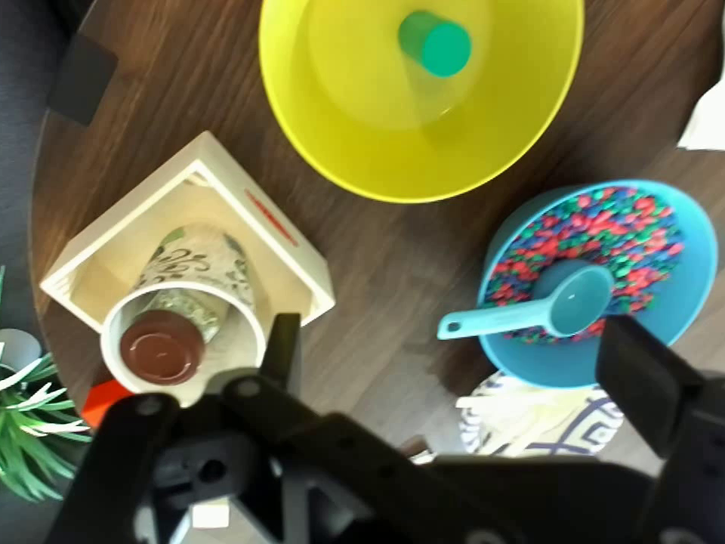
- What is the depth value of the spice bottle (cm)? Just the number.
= 29.5
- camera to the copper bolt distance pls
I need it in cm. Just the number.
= Copper bolt not visible.
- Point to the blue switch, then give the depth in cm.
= Not in this picture.
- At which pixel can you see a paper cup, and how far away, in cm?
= (193, 260), 32.3 cm
